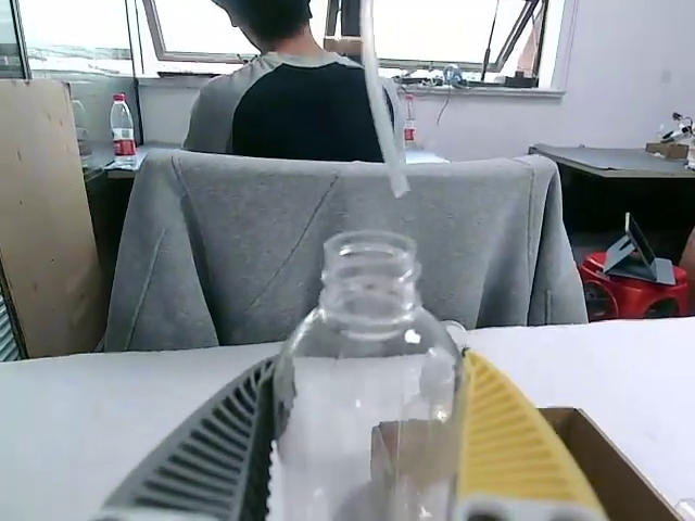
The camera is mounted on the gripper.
Question: How long would a straight line from pixel [557, 366] to pixel [22, 219] be? Use cm. Number only.
Answer: 97.8

Question: I'm wondering how far pixel [75, 117] is from pixel [258, 252]. Use cm. Number only.
Answer: 97.6

Question: How far is pixel [557, 366] from me, looking through this camera? Use cm. Number only.
Answer: 47.9

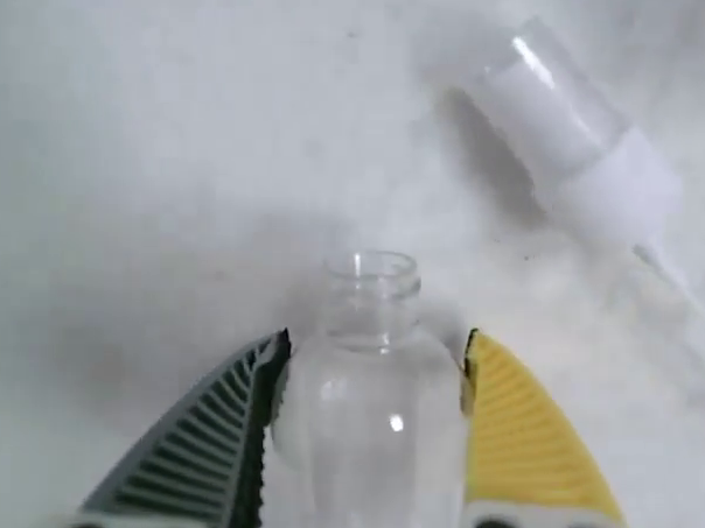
Question: How long would a straight line from pixel [241, 157] to pixel [349, 96] be? Use cm. Number only.
Answer: 2.8

Question: I'm wondering how far pixel [620, 433] is from pixel [235, 211]. Use cm. Number only.
Answer: 11.0

Question: How far is pixel [235, 211] from me, looking through this camera? Use cm. Number only.
Answer: 12.2

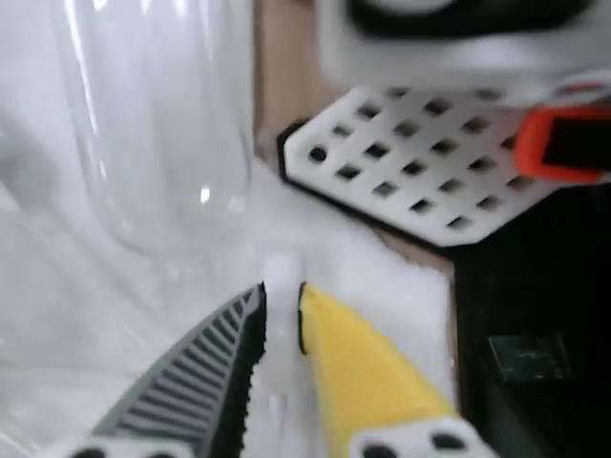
Question: How long would a straight line from pixel [117, 242] to pixel [492, 103] be? Use cm. Number only.
Answer: 11.4

Question: I'm wondering how far pixel [248, 254] is from pixel [407, 312]. Use cm. Number only.
Answer: 5.2

Question: How far is pixel [317, 144] from me, looking through this camera? Use cm. Number only.
Answer: 11.0

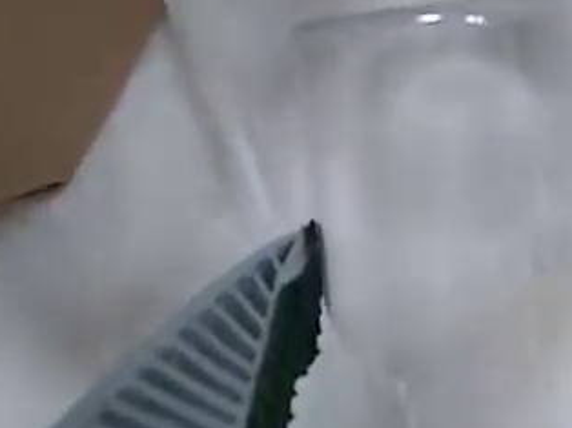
Question: How long would a straight line from pixel [37, 237] to pixel [150, 164] be? Use cm. Number only.
Answer: 2.6

Question: I'm wondering how far pixel [407, 152] is from pixel [51, 368]. Use cm. Number only.
Answer: 7.9

Question: How far is pixel [563, 201] from me, looking through this camera? Use cm. Number only.
Answer: 13.0

